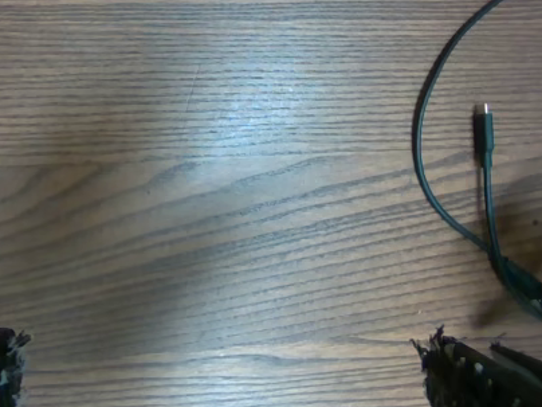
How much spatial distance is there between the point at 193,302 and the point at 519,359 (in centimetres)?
19.8

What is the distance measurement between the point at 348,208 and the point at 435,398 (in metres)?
0.19

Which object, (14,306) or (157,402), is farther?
(157,402)

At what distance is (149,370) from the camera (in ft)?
0.88

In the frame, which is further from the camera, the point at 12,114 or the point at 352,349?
the point at 352,349

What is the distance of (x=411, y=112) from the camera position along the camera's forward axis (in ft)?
0.94

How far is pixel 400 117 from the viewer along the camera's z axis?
284 mm

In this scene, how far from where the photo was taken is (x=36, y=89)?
0.24 m

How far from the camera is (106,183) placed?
9.84 inches

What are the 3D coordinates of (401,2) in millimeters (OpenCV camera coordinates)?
(80, -124, 276)

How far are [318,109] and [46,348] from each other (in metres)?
0.22

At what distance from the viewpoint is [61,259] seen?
249 mm

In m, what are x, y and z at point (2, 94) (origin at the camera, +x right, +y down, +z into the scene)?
(-0.152, -0.062, 0.232)

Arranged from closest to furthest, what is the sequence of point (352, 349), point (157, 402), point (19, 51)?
point (19, 51) → point (157, 402) → point (352, 349)

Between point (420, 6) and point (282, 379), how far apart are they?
0.25 metres

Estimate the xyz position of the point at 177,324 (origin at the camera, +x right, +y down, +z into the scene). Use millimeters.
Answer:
(-59, 76, 269)

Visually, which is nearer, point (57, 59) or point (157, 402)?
point (57, 59)

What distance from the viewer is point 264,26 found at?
25.9 cm

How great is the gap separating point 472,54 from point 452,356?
253mm

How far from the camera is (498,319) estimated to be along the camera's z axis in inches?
12.50

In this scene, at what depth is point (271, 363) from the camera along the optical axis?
285mm

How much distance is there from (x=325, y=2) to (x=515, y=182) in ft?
0.57

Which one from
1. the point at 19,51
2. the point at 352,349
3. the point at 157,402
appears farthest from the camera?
the point at 352,349
